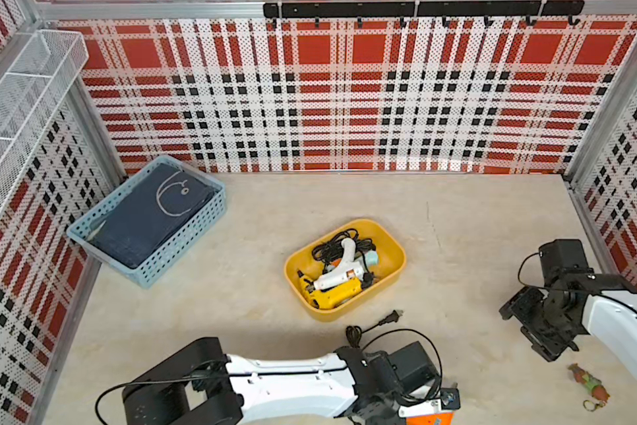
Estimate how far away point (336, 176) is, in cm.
126.2
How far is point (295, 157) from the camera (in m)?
1.273
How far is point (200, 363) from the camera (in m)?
0.474
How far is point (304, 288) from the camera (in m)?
0.995
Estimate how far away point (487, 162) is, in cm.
127.1
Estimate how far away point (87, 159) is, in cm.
115.3
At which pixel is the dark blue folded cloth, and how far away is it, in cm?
(168, 195), 109.3 cm
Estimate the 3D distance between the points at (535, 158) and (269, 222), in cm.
70.2
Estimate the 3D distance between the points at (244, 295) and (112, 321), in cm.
27.5
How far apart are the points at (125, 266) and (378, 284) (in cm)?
51.1
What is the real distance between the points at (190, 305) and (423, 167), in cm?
68.2
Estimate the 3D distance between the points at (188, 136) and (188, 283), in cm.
38.2
